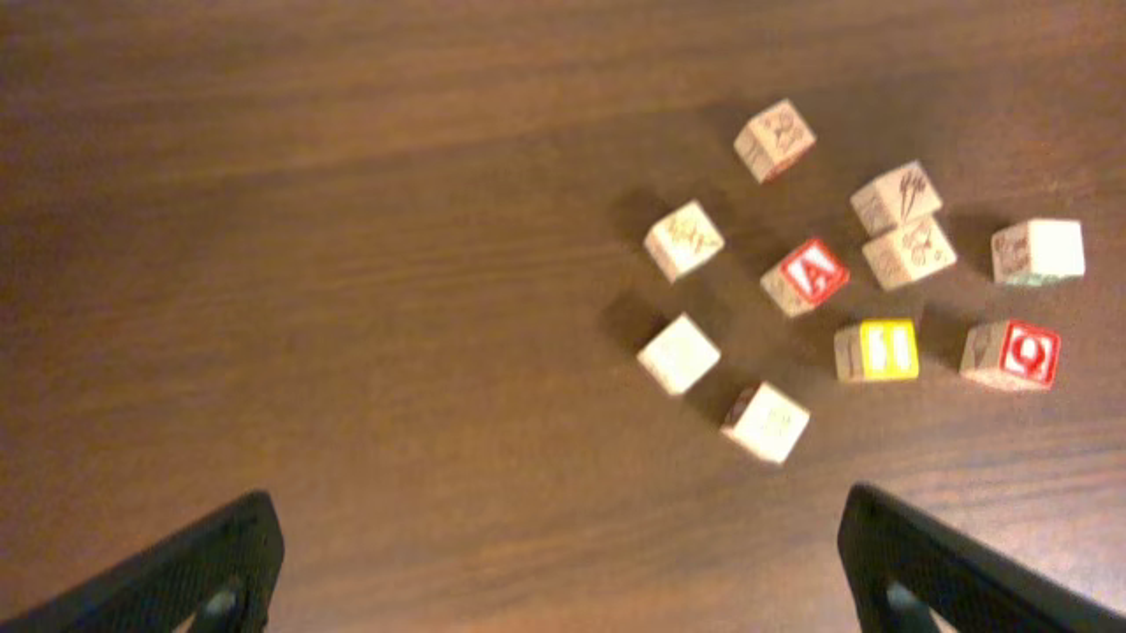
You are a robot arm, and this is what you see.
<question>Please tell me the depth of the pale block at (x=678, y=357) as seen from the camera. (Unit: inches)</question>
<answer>That's 12.1 in.</answer>
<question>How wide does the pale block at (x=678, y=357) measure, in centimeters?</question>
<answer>Looks like 3.5 cm.</answer>
